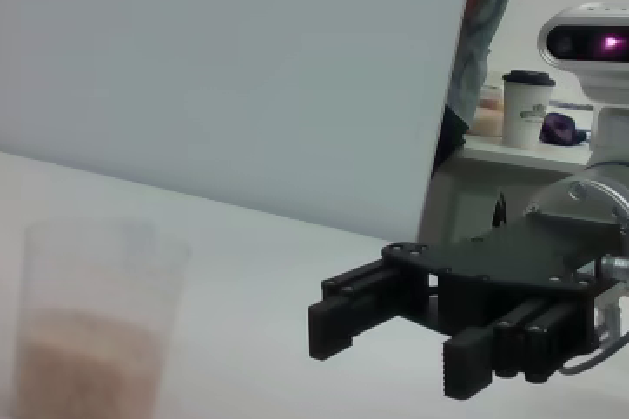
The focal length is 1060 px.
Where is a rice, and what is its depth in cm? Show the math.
Pixel: (89, 365)
Endpoints: (17, 359), (157, 389)
Size in pixels = √((157 - 17)² + (389 - 359)²) = 143 px
Actual size ≈ 5.8 cm
Distance from the camera = focal length × actual size / size in pixels = 1060 × 5.8 / 143 = 43.0 cm
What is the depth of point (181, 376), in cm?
51.2
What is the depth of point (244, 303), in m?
0.628
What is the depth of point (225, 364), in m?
0.535
